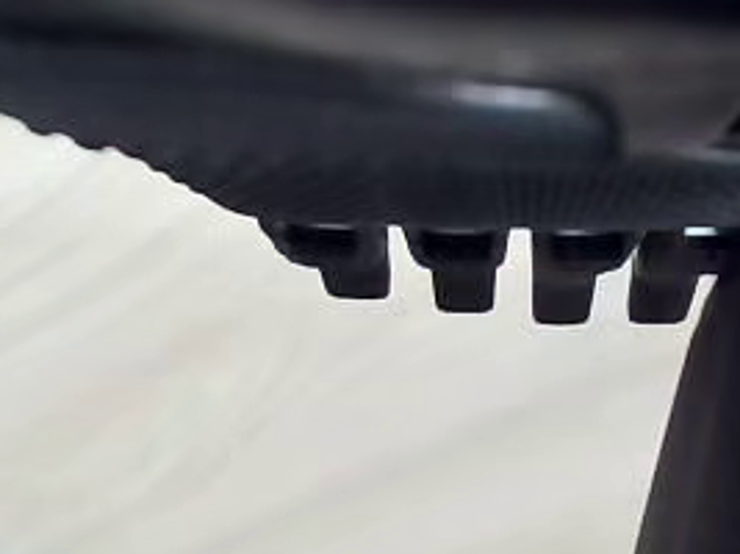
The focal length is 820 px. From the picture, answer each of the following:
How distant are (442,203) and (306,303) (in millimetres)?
278

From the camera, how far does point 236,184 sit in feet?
0.242

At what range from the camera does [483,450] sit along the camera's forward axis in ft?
1.085

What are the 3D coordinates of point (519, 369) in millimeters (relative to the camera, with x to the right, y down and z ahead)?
(56, 34, 305)

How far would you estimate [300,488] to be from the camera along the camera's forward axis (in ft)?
1.317

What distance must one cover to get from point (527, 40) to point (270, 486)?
0.387 metres

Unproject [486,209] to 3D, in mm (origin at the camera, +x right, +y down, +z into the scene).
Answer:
(10, -6, 72)

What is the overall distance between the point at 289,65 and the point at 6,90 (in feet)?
0.064

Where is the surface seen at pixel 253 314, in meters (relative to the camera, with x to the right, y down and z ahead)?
(-0.048, 0.017, 0.366)

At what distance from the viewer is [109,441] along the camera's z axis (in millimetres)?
462

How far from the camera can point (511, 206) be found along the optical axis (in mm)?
71

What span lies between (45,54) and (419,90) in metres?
0.022

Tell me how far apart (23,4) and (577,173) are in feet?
0.114

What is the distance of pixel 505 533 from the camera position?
34.5 cm

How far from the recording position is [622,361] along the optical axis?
0.919ft

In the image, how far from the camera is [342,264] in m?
0.125

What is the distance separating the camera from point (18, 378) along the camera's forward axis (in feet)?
1.565
